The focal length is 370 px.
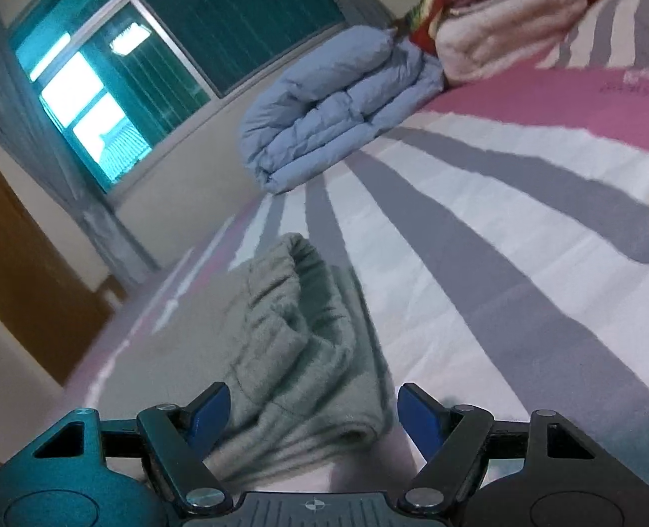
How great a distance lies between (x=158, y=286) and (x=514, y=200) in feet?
3.515

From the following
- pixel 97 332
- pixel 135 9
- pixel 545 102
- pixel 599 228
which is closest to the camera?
pixel 599 228

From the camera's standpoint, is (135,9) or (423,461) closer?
(423,461)

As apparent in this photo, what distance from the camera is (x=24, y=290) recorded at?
174.1cm

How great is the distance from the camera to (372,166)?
59.2 centimetres

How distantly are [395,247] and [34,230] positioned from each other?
216.5 centimetres

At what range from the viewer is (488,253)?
23.6 centimetres

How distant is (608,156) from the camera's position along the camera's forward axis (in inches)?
8.97

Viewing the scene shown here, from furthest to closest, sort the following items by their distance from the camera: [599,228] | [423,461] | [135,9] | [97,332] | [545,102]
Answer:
[97,332] → [135,9] → [545,102] → [599,228] → [423,461]

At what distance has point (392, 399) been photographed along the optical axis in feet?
0.616

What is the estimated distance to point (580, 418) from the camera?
4.40 inches

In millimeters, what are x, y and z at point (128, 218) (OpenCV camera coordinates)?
(-1021, -258, 1752)

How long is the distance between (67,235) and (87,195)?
0.298 m

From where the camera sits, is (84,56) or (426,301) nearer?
(426,301)

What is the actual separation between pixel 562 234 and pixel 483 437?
0.599 feet

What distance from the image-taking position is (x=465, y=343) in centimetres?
18.8

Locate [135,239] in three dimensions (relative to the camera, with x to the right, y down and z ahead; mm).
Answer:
(-991, -147, 1782)

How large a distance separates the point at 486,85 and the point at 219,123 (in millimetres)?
1352

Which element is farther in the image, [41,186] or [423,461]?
[41,186]

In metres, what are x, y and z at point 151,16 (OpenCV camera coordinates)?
(-0.870, -1.310, 1.460)

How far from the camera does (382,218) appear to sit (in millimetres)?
394

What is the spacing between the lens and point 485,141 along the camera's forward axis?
0.408 metres

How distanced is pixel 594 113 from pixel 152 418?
45.1cm
